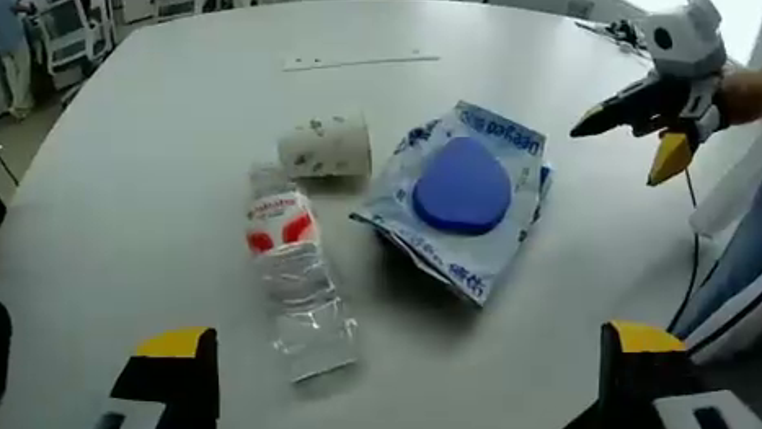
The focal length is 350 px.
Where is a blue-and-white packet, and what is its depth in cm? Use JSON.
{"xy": [465, 263], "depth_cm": 22.5}
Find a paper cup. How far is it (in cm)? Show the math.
Pixel: (327, 145)
Edge pixels: (277, 146), (369, 143)
Apparent size = √((369 - 277)² + (146 - 143)²) = 92 px
Physical size ≈ 8.1 cm
Distance from the camera = focal length · physical size / apparent size = 350 · 8.1 / 92 = 30.8 cm
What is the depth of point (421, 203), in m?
0.251
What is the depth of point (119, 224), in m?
0.243
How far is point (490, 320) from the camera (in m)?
0.232
